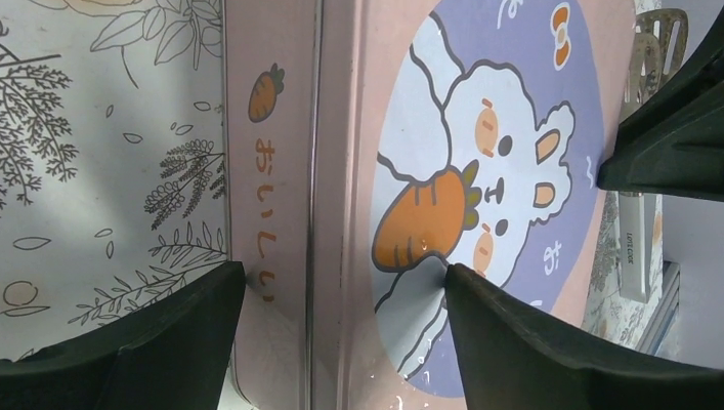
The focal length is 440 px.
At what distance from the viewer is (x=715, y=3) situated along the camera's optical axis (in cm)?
47.1

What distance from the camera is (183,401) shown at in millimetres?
94

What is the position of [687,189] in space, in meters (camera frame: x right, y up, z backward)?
(0.163, 0.008, -0.222)

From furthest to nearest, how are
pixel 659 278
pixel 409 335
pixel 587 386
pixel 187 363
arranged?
pixel 659 278 → pixel 409 335 → pixel 187 363 → pixel 587 386

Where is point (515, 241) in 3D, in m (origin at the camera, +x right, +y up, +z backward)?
(0.064, -0.015, -0.185)

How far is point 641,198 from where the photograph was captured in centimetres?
40.7

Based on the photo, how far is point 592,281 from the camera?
0.425 m

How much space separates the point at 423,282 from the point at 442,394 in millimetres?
55

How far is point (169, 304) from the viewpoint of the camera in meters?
0.099

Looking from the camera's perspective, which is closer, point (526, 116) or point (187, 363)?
point (187, 363)

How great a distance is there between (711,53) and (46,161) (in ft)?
0.945

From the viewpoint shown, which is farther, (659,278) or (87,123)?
(659,278)

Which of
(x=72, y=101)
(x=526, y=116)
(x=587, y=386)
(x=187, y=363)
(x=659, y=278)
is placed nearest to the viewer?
(x=587, y=386)

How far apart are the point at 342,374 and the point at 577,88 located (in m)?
0.158

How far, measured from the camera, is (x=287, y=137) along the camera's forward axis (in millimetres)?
122

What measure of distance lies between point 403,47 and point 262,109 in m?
0.044

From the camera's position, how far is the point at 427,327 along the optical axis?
0.151 meters

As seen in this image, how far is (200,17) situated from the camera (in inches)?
5.59

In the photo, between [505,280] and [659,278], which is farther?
[659,278]

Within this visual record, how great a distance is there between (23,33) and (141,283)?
3.02 inches

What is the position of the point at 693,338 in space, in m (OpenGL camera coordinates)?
(0.521, -0.210, -0.692)

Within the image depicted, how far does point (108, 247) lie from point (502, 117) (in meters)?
0.138

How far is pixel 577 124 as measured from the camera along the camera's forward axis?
0.203 m
